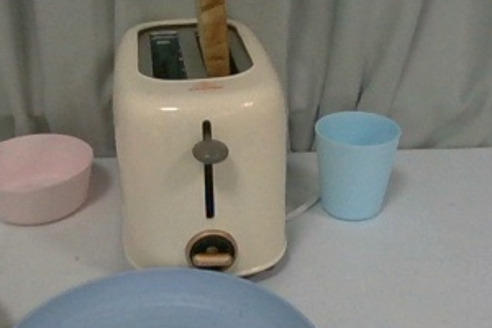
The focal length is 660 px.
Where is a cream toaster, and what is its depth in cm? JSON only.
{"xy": [202, 146], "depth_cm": 44.5}
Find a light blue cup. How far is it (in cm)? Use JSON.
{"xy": [363, 171], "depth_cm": 58.1}
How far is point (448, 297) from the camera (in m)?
0.519
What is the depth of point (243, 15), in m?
0.618
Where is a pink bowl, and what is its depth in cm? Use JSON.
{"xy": [25, 195], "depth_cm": 59.3}
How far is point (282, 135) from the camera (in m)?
0.491
